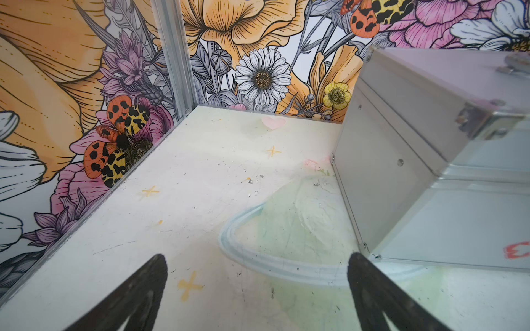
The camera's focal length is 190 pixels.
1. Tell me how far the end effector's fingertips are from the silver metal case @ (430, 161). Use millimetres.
129 millimetres in a straight line.
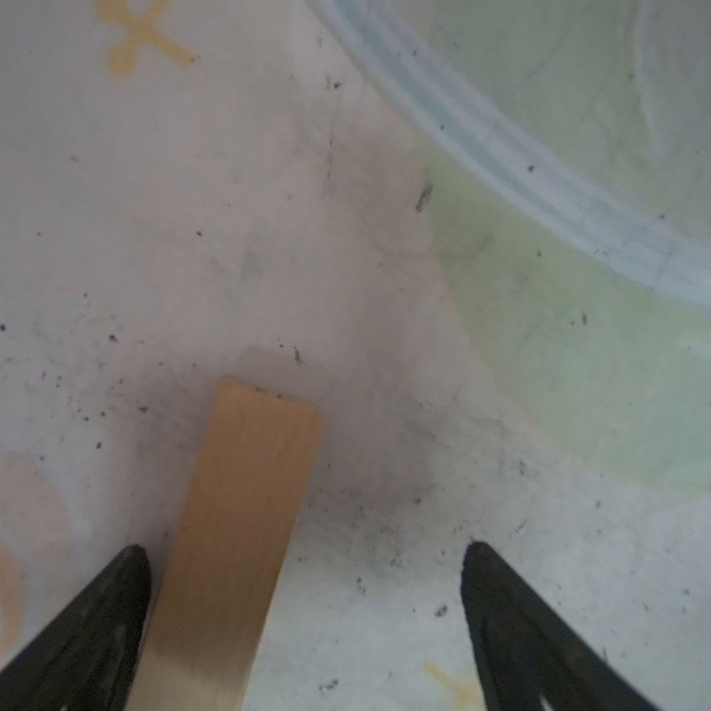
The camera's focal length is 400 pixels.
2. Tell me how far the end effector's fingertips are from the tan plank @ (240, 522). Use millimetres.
21 millimetres in a straight line.
